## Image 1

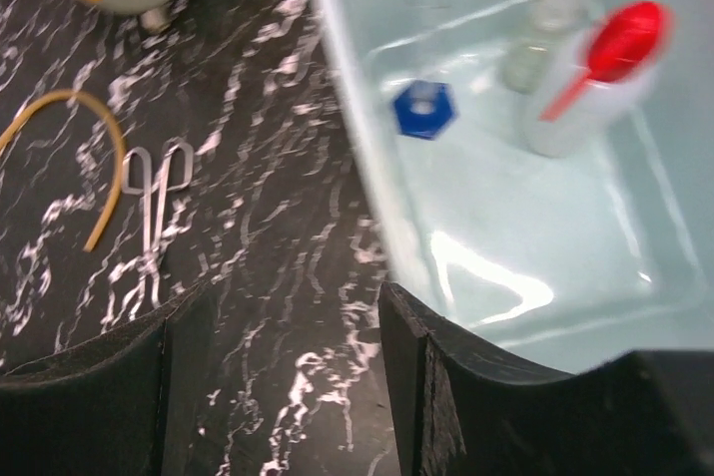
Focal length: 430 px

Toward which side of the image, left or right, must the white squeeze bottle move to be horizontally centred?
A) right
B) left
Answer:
B) left
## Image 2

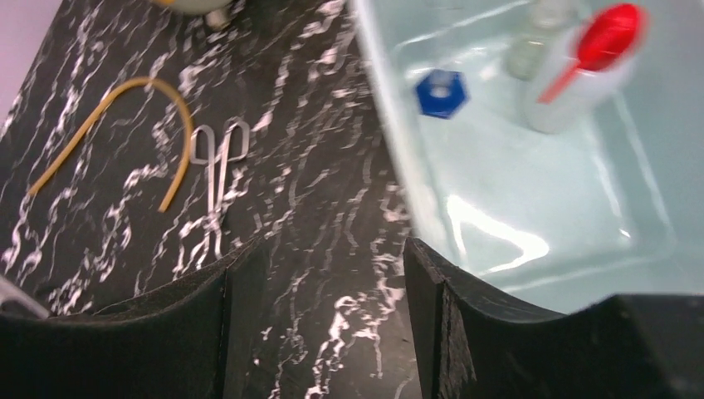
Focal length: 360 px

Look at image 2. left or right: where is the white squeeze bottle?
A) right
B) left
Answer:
A) right
